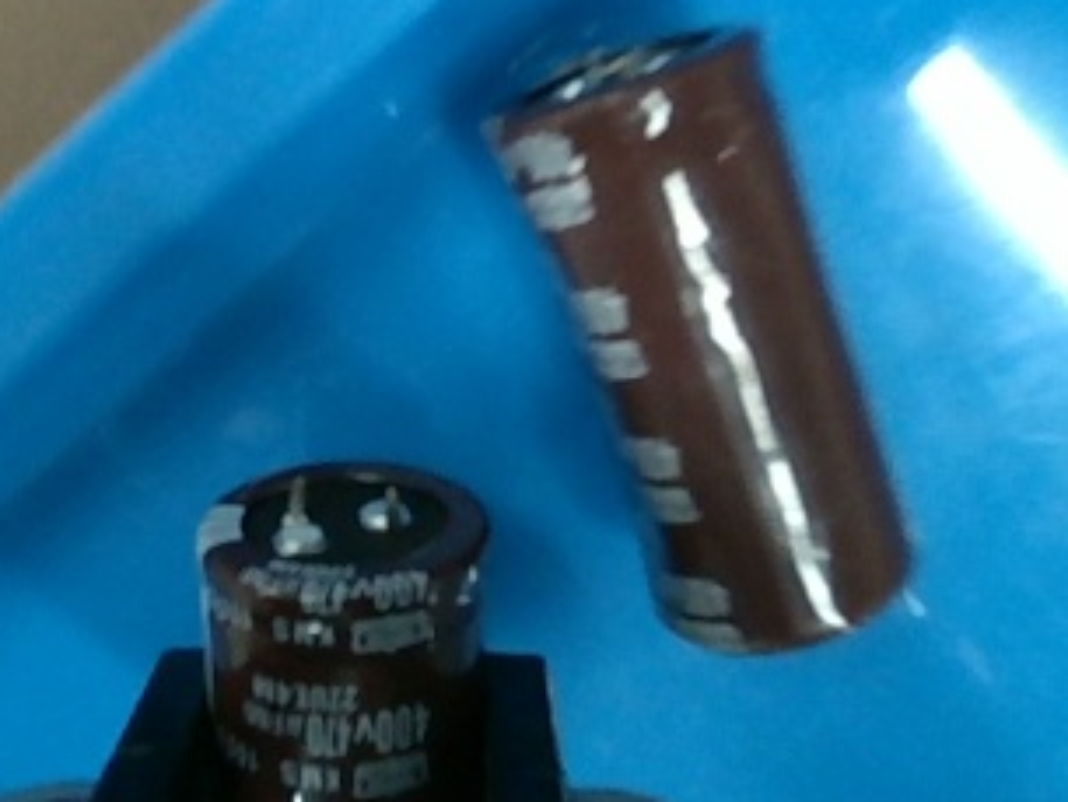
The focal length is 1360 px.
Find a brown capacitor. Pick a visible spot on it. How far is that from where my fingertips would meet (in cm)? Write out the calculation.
Where the fingertips would meet: at (349, 780), depth: about 16.4 cm
Brown capacitor: at (344, 716), depth: about 13.1 cm
Forward = object depth - fingertip depth = 13.1 - 16.4 = -3.3 cm
Right of the fingertips: about 0.2 cm
Down from the fingertips: about -1.9 cm
Straight-line distance = sqrt(forward^2 + right^2 + down^2) = sqrt((-3.3)^2 + 0.2^2 + (-1.9)^2) = 3.8 cm
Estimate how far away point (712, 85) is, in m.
0.128
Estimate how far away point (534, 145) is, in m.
0.133
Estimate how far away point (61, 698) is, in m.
0.179
